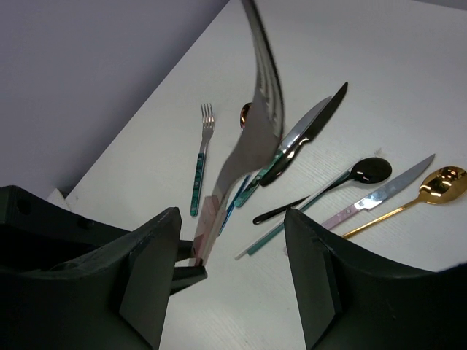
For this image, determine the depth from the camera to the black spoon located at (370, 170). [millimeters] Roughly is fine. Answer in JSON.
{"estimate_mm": 388}
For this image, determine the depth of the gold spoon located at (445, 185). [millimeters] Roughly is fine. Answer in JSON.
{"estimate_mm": 336}
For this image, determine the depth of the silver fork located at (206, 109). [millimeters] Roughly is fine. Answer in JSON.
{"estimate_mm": 563}
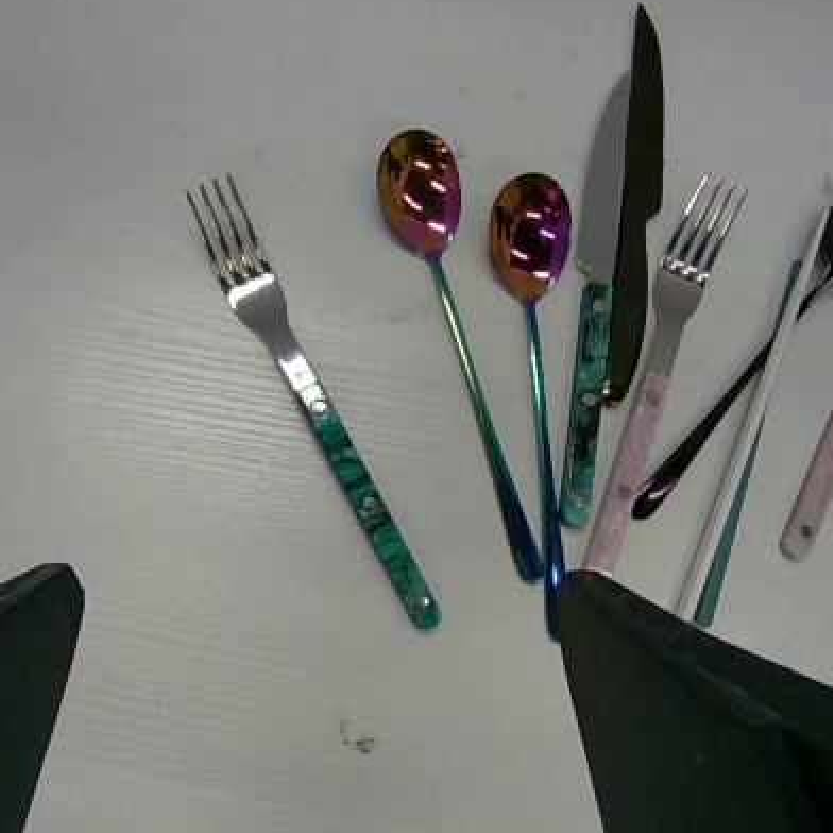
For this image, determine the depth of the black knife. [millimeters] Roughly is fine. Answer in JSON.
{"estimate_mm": 392}
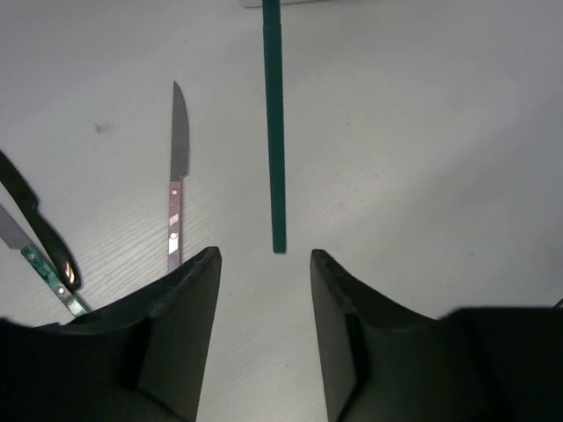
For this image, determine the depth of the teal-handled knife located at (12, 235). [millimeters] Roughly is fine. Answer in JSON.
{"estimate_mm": 340}
